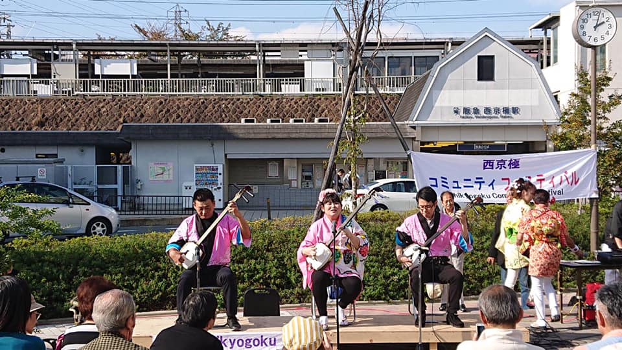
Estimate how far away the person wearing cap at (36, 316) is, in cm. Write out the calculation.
Edges: (34, 296), (27, 333)
Real span ≈ 22.8 cm
Span in pixels = √((34 - 27)² + (333 - 296)²) = 38 px
Focal length ≈ 660 px
Depth = focal length · real span / span in pixels = 660 · 22.8 / 38 = 396.0 cm
